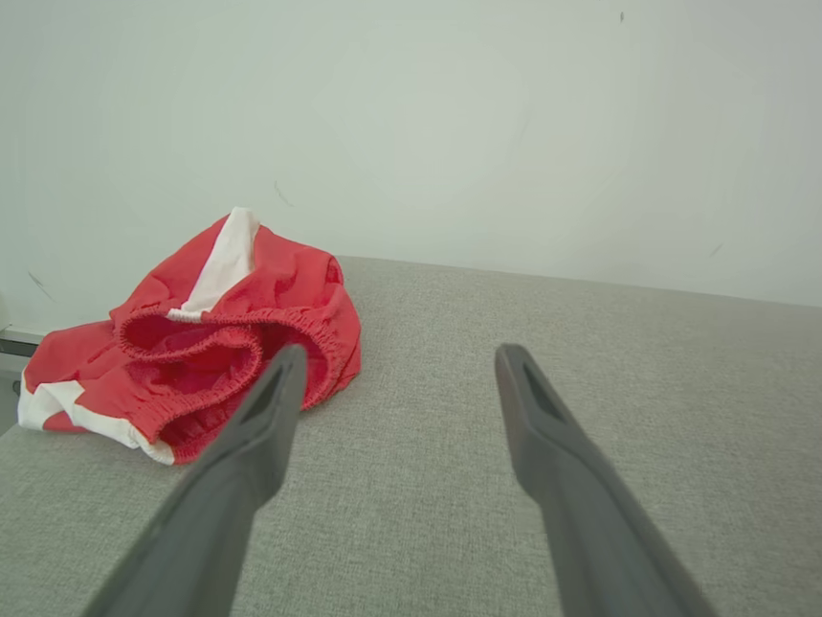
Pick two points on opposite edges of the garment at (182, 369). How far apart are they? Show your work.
Physical span ≈ 20.3 cm
Edges: (92, 431), (338, 265)
Apparent span = √((338 - 92)² + (431 - 265)²) = 297 px
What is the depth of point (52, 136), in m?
0.652
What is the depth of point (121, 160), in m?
0.653
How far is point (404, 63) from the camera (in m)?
0.541
